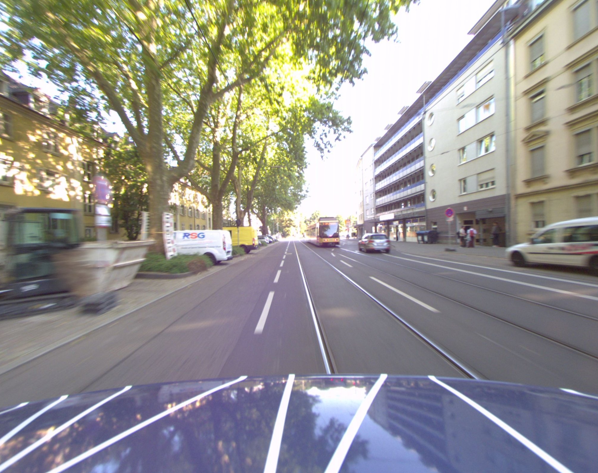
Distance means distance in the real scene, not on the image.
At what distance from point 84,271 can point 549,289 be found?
11.8m

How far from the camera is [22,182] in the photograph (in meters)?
17.3

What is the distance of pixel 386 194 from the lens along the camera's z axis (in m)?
44.5

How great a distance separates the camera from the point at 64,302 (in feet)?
19.1

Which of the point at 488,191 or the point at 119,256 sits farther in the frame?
the point at 488,191

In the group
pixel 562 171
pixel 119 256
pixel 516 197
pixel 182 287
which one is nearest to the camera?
pixel 119 256

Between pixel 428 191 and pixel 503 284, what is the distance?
25.6m

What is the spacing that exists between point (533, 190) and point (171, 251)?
70.8ft

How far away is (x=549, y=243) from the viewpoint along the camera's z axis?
9802mm

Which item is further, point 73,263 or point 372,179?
point 372,179

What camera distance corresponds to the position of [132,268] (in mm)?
8253

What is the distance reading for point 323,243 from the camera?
98.1ft

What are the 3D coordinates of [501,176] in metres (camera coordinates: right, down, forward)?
(14.74, -4.36, 20.26)

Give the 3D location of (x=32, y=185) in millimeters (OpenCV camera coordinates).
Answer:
(-18218, -3483, 18115)

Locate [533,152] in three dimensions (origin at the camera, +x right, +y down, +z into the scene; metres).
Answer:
(14.96, -5.35, 17.85)

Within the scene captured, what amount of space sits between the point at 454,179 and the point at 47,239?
2899 cm

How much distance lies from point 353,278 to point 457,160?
21842 mm

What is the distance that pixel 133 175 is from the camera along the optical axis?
23315 millimetres

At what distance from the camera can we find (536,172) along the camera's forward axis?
17694 mm

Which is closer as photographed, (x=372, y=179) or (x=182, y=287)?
(x=182, y=287)

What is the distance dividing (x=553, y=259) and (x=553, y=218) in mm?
9789

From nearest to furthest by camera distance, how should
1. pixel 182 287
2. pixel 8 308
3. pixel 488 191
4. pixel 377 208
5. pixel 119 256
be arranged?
pixel 8 308 → pixel 119 256 → pixel 182 287 → pixel 488 191 → pixel 377 208

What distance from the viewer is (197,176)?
3559 centimetres
